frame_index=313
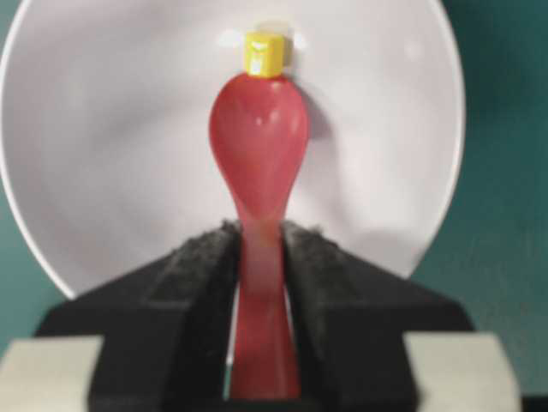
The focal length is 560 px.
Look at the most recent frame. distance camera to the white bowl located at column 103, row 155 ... 21.9 centimetres.
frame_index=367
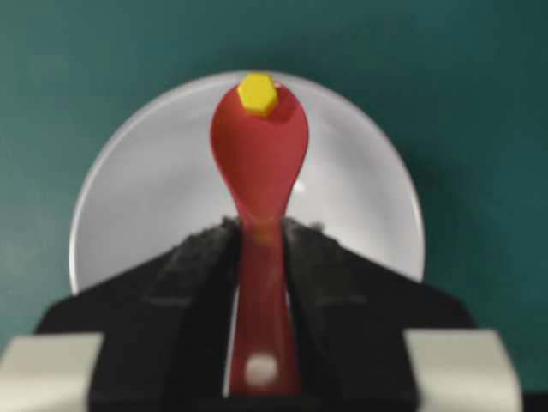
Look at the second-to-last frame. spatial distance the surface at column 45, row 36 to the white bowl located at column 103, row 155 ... 4.8 centimetres.
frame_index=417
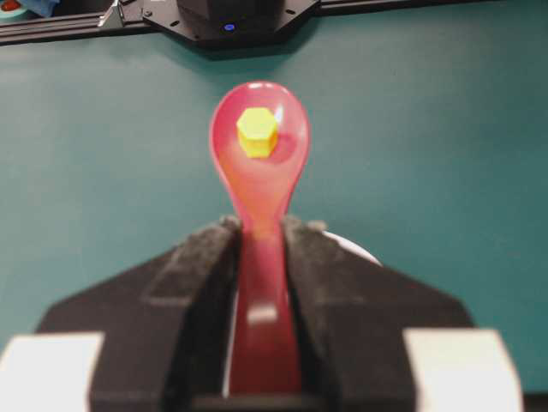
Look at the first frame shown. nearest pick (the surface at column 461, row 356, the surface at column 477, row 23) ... The surface at column 461, row 356.
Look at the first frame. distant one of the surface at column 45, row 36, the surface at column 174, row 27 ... The surface at column 174, row 27.
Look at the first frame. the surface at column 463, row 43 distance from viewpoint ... 23.0 centimetres.
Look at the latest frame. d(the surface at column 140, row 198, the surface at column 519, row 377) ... 31.9 centimetres.
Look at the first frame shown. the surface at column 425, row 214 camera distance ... 17.5 centimetres.
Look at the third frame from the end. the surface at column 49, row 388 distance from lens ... 7.4 centimetres.
